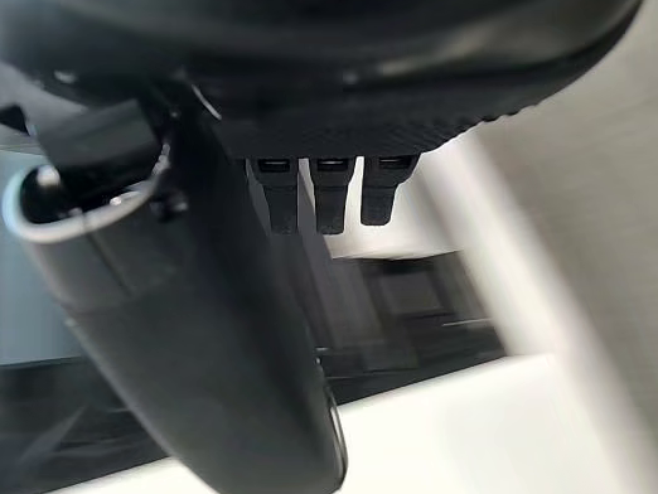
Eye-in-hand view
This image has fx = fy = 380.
Give the depth of the spot at <444, 141> relative to the camera.
A: 2.9 inches
B: 5.2 inches
C: 1.6 inches
A
How far away does the spot at <632, 61> sit from the point where this was shot?
A: 20.7 inches
B: 30.3 inches
C: 64.7 inches
D: 44.3 inches
A
In this picture, how far from the camera is the spot at <629, 364>?
A: 35.7 inches
B: 19.7 inches
B
Next, the distance between the spot at <590, 136> and the spot at <629, 364>.
A: 12.3 inches
B: 29.1 inches
C: 18.9 inches
A
